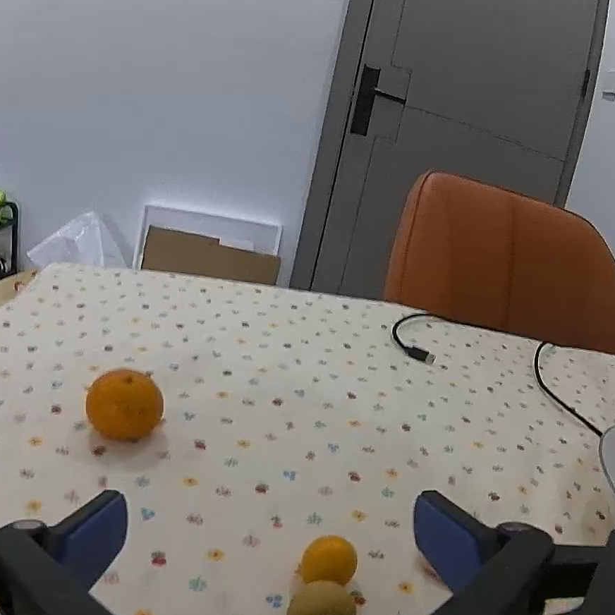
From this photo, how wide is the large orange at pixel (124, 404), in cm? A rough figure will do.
My estimate is 4 cm.
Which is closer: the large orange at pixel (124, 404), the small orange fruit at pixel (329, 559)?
That's the small orange fruit.
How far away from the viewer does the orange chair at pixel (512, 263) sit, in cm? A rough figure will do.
Somewhere near 69 cm.
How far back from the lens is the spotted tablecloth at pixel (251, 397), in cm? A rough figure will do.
Close to 35 cm.
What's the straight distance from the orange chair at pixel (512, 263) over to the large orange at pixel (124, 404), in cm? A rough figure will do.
Just about 63 cm.
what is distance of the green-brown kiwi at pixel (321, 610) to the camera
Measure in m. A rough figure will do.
I'd say 0.18 m.
